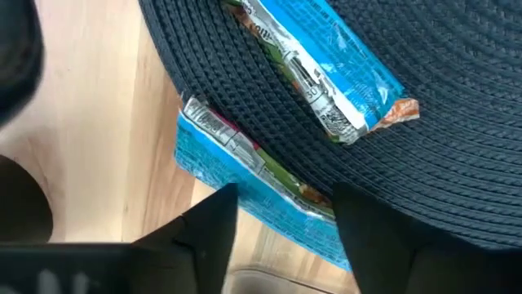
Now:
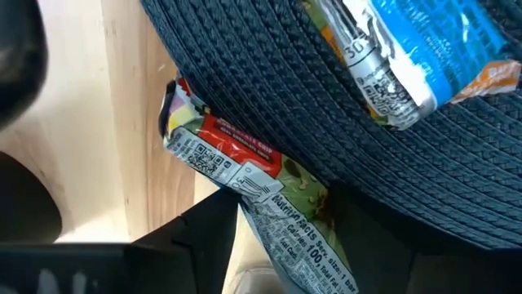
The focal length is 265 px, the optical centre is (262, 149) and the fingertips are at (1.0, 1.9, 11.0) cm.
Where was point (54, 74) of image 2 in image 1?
[79, 91]
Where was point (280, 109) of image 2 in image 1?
[265, 136]
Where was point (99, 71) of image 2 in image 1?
[124, 95]
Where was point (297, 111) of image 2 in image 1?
[278, 138]
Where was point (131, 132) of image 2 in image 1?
[143, 144]
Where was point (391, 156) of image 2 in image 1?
[347, 167]
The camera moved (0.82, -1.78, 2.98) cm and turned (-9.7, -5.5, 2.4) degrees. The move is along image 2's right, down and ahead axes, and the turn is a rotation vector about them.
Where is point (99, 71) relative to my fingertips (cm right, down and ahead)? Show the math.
Same point in image 1: (124, 95)
Lens distortion: small
Without the rotation = (124, 95) rotated by (9.7, 5.5, -2.4) degrees = (146, 55)
Disparity in x = 146 - 99 = 47 px
Pixels from centre = 146 - 262 = -116 px
Depth = (focal length × move right - pixels from centre × move ahead) / disparity = (265 × 0.82 - (-116) × 2.98) / 47 = (217.3 - (-345.68)) / 47 = 562.98 / 47 = 12.0 cm
Right of the camera = (x - centre x) × depth / focal length = (99 - 262) × 12.0 / 265 = -7.4 cm
Down from the camera = (y - centre y) × depth / focal length = (71 - 149) × 12.0 / 265 = -3.5 cm
Offset = (right, down, depth) - fingertips = (-7.4, -3.5, 12.0) - (1.0, 1.9, 11.0) = (-8.4, -5.4, 1.0) cm
Would closing now pinch that exact spot? no
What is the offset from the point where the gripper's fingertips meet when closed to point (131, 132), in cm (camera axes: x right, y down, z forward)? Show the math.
Same point in image 1: (143, 144)
Lens distortion: small
Without the rotation = (143, 144) rotated by (9.7, 5.5, -2.4) degrees = (170, 104)
Disparity in x = 170 - 131 = 39 px
Pixels from centre = 170 - 262 = -92 px
Depth = (focal length × move right - pixels from centre × move ahead) / disparity = (265 × 0.82 - (-92) × 2.98) / 39 = (217.3 - (-274.16)) / 39 = 491.46 / 39 = 12.6 cm
Right of the camera = (x - centre x) × depth / focal length = (131 - 262) × 12.6 / 265 = -6.2 cm
Down from the camera = (y - centre y) × depth / focal length = (132 - 149) × 12.6 / 265 = -0.8 cm
Offset = (right, down, depth) - fingertips = (-6.2, -0.8, 12.6) - (1.0, 1.9, 11.0) = (-7.2, -2.7, 1.6) cm
Would closing now pinch that exact spot? no
